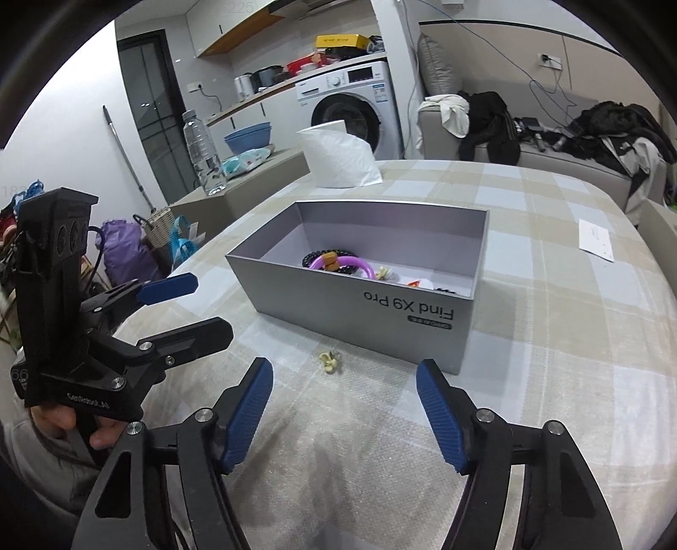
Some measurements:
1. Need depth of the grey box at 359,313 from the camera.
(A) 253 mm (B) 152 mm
(B)
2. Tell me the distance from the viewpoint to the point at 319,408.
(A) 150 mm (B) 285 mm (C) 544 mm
(A)
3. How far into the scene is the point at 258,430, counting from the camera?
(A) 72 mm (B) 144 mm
(B)
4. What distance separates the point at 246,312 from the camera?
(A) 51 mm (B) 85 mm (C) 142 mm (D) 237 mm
(D)
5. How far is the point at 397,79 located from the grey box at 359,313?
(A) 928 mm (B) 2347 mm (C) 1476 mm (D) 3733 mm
(C)
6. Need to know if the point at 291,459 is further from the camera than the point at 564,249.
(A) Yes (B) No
(B)
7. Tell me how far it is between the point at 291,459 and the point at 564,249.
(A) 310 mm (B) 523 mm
(A)
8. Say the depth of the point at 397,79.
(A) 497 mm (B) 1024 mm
(B)
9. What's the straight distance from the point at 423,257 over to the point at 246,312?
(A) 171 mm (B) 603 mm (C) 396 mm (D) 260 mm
(A)
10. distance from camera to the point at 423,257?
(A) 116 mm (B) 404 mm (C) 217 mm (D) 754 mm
(C)
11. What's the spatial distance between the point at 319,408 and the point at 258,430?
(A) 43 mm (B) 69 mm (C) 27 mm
(A)
